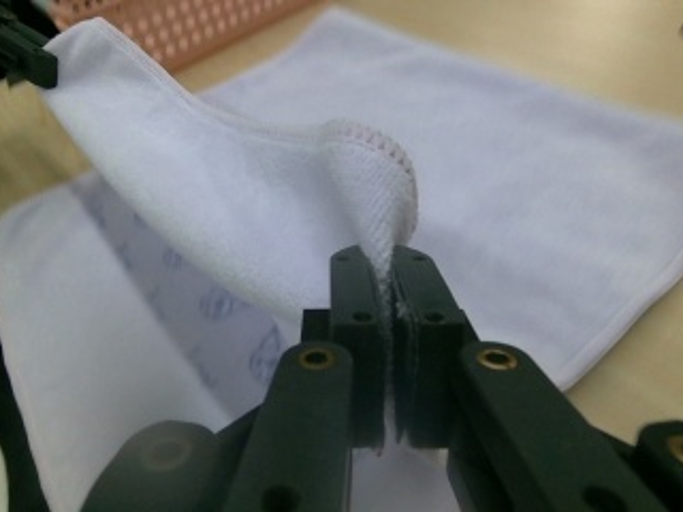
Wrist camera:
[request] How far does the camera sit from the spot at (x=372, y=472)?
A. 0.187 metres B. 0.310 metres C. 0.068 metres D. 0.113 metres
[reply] A
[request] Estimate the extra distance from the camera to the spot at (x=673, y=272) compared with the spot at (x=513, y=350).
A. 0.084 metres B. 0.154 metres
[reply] B
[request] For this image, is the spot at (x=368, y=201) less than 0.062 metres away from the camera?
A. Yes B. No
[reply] B
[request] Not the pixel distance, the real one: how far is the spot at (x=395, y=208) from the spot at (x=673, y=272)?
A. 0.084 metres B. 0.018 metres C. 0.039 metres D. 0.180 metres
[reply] D
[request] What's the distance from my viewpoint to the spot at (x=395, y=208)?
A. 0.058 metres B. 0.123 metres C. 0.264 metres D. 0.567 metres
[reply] B
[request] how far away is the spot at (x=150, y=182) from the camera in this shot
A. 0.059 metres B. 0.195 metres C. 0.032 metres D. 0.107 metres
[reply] B
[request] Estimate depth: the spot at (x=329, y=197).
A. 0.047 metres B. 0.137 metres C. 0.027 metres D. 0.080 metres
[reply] B
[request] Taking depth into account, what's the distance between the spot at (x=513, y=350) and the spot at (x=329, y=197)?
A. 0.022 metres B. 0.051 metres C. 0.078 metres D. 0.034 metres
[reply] C
